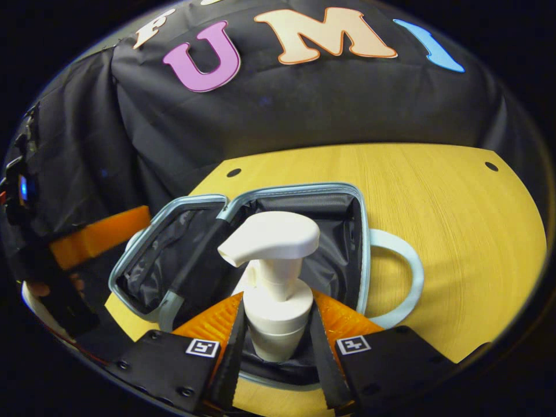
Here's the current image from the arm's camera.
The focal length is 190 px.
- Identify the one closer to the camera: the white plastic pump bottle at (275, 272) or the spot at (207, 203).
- the white plastic pump bottle at (275, 272)
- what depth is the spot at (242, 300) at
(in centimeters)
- 12.2 centimeters
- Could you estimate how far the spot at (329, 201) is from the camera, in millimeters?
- 304 millimeters
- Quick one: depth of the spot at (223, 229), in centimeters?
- 29.5 centimeters
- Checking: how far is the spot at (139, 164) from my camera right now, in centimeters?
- 64.6 centimeters
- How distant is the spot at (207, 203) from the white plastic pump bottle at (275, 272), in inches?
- 13.9 inches
